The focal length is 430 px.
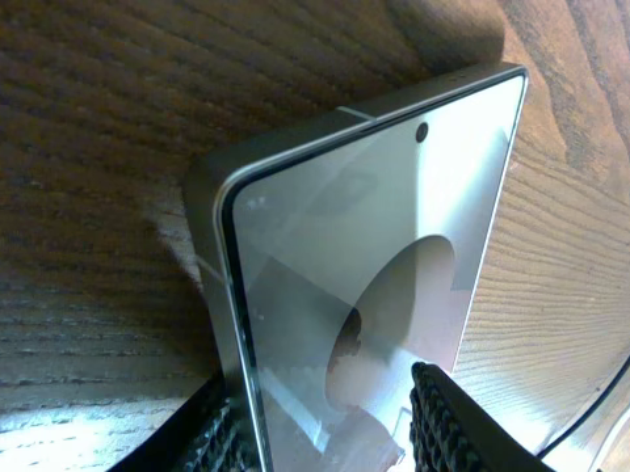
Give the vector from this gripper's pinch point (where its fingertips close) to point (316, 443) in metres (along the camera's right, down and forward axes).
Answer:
(-0.004, 0.017, 0.009)

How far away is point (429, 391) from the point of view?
85 millimetres

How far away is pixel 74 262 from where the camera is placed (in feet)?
0.217

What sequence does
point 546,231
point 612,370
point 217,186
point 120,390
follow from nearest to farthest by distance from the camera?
point 217,186, point 120,390, point 546,231, point 612,370

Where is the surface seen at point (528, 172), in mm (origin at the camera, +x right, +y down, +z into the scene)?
(66, -20, 128)

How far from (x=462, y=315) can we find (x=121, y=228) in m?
0.104

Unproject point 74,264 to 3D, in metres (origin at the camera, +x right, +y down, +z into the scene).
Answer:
(-0.036, 0.004, 0.066)

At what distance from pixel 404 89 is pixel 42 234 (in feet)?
0.217

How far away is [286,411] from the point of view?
0.286ft

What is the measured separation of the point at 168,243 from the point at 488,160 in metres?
0.072

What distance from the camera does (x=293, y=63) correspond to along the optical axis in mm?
70

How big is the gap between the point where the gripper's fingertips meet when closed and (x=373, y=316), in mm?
18

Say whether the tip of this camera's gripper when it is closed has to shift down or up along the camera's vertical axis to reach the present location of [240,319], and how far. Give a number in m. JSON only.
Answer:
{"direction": "up", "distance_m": 0.021}

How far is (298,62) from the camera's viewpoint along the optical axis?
0.231 ft

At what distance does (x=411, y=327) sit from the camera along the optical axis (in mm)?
112

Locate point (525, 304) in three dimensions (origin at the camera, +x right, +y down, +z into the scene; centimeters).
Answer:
(9.1, 3.0, 17.9)

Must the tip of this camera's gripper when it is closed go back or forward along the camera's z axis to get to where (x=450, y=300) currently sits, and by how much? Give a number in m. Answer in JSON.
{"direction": "forward", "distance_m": 0.026}

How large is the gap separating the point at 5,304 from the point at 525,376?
24.3 cm

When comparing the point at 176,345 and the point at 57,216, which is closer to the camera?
the point at 57,216

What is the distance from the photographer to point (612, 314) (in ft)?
0.920

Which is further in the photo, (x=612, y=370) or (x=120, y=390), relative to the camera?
(x=612, y=370)

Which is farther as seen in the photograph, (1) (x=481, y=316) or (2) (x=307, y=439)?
(1) (x=481, y=316)

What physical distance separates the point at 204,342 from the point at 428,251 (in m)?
0.054

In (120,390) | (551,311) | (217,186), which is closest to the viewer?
(217,186)

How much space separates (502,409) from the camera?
235mm

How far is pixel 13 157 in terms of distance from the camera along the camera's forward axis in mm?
56

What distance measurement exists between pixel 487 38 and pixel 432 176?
3.5cm
